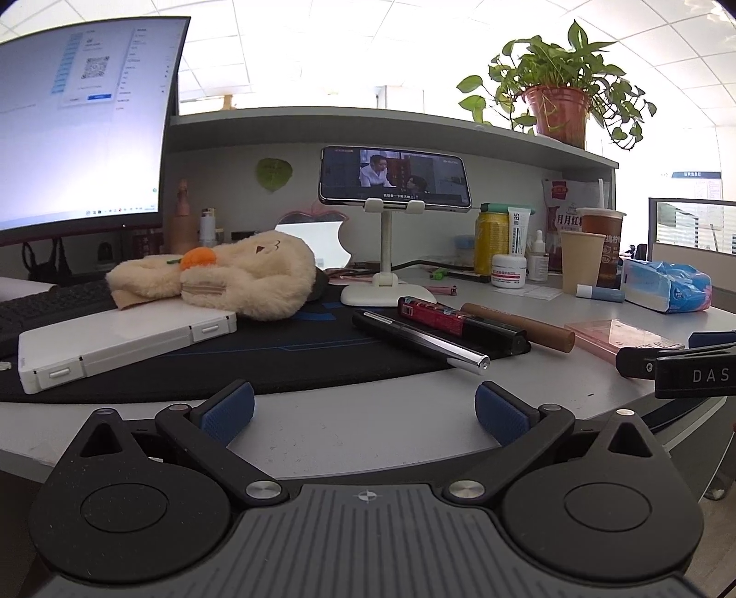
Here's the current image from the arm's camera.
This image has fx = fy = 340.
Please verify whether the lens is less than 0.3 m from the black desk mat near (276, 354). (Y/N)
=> Y
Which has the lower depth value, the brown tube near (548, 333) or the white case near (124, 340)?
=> the white case
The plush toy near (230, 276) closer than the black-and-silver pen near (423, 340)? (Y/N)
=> N
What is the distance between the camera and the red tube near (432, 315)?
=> about 0.274 m
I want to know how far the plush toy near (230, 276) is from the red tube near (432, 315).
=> about 0.169 m
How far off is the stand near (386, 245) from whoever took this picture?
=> about 0.404 m
